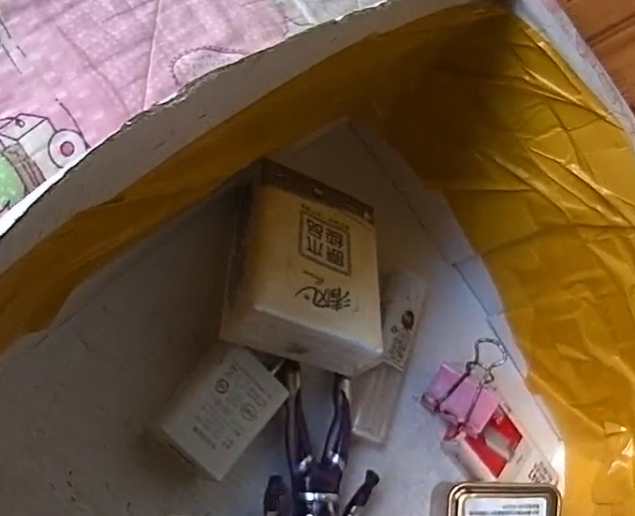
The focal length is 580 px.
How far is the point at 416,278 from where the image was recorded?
0.871ft

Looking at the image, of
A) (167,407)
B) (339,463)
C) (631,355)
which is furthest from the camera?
(631,355)

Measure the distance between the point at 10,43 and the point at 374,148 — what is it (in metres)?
0.18

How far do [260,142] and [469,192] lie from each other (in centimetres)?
10.7

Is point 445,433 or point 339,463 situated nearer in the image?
point 339,463

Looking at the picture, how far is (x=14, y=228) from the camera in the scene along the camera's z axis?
82mm

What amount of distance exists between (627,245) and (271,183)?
0.481ft

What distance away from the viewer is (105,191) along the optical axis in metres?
0.12

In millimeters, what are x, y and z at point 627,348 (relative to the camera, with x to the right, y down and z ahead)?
(145, 37, 242)

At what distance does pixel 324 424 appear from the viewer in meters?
0.23

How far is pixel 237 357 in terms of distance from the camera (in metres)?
0.20

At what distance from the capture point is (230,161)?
0.19 metres

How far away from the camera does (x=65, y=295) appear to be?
0.519 ft

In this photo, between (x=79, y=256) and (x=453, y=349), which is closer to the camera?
(x=79, y=256)

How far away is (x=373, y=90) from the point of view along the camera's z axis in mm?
245

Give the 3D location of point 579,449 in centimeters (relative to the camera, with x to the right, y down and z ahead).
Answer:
(14.5, 10.0, 28.2)

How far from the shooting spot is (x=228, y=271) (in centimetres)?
21.7

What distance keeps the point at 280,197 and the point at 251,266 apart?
3.5 cm

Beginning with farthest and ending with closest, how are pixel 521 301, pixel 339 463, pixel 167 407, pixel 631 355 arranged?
pixel 521 301 → pixel 631 355 → pixel 339 463 → pixel 167 407

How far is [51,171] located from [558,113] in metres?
0.19

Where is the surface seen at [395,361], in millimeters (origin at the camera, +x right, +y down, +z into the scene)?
(34, 44, 246)

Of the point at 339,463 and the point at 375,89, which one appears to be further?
the point at 375,89

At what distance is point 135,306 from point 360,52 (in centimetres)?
11.8
